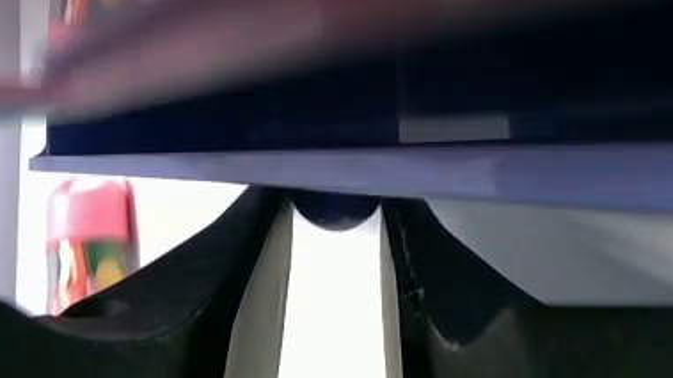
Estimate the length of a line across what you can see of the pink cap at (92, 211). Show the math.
Actual size ≈ 4.3 cm
Opposite edges: (48, 211), (130, 211)
Apparent size = 130 - 48 = 82 px
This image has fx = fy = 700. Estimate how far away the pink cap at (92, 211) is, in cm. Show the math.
Distance from the camera = focal length * actual size / apparent size = 700 * 4.3 / 82 = 36.7 cm
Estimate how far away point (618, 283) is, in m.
0.128
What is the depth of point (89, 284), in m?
0.354
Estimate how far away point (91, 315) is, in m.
0.071
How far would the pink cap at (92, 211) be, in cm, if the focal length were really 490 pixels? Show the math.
Distance from the camera = focal length * actual size / apparent size = 490 * 4.3 / 82 = 25.7 cm
